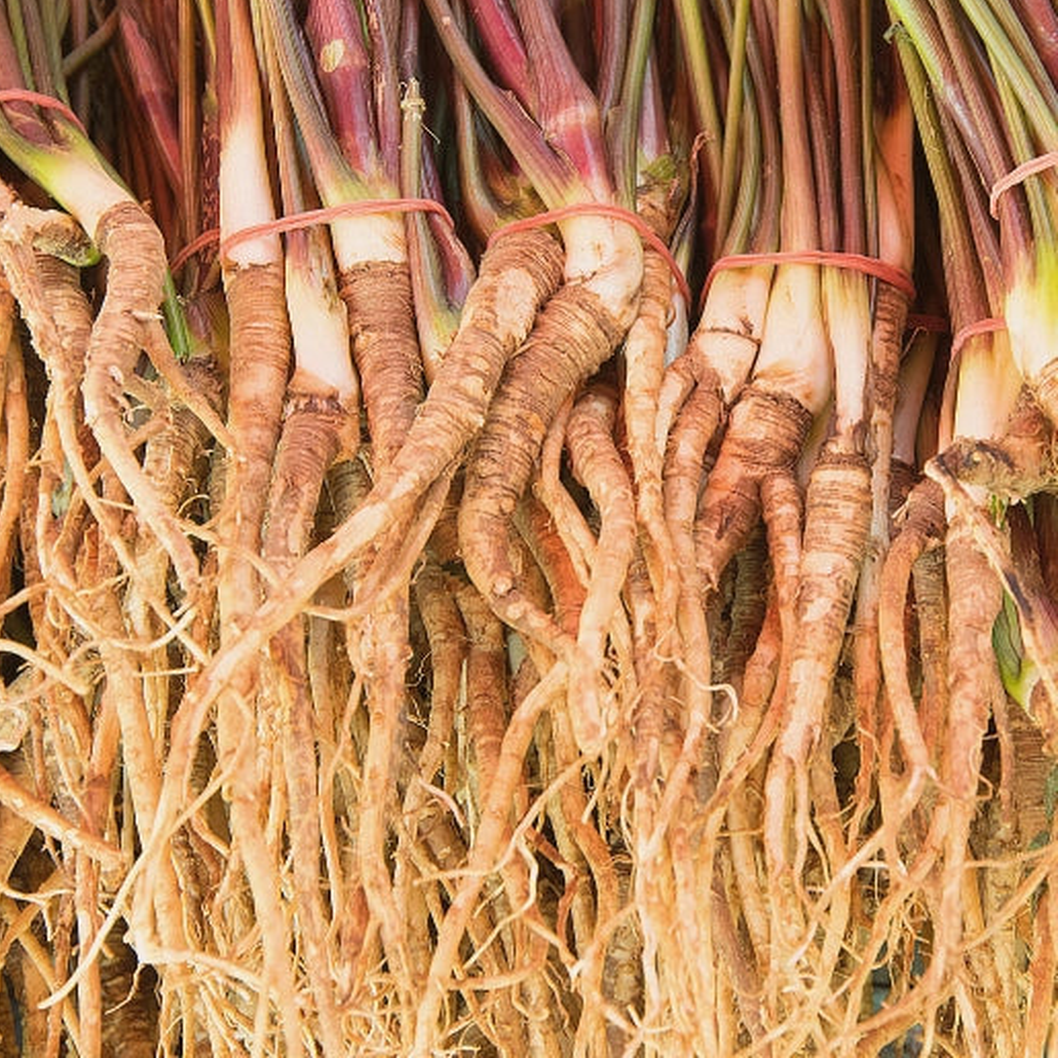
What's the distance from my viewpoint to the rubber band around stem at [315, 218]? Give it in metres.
About 0.604 m
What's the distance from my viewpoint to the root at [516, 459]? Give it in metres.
About 0.569 m
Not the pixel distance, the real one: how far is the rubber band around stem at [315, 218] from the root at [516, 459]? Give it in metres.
About 0.099 m
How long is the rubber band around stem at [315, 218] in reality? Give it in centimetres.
About 8.1 cm
